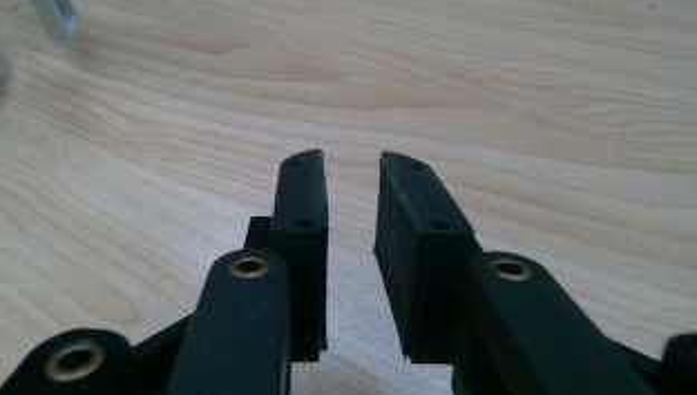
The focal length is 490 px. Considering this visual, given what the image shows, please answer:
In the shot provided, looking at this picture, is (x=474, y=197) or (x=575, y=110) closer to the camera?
(x=474, y=197)

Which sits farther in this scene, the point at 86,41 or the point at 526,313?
the point at 86,41

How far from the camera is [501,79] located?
0.22 meters

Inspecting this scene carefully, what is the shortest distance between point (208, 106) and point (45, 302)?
99 mm

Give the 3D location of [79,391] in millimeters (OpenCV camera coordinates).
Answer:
(-29, 21, 50)

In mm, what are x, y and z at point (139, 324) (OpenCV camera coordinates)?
(-60, 37, 137)

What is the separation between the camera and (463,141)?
19.2cm

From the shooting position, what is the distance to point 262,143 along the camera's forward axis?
0.613 feet

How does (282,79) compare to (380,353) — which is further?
(282,79)

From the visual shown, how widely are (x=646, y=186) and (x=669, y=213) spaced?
0.040 ft

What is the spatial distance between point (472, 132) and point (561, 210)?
0.148ft

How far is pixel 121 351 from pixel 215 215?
4.30 inches

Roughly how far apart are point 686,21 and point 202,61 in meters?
0.24

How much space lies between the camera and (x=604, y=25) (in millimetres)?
251

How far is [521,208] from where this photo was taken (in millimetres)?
171

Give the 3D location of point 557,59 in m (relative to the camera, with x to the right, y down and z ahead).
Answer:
(0.097, -0.065, 0.231)

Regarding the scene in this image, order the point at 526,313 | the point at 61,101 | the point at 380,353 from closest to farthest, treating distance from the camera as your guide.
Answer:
the point at 526,313 < the point at 380,353 < the point at 61,101

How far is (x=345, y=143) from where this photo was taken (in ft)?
0.62

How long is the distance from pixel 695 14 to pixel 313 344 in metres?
0.28

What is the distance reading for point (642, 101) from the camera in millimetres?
212

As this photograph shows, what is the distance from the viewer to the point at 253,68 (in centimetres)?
22.0

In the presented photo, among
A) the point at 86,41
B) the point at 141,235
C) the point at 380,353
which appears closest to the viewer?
the point at 380,353

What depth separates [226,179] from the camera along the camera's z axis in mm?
174
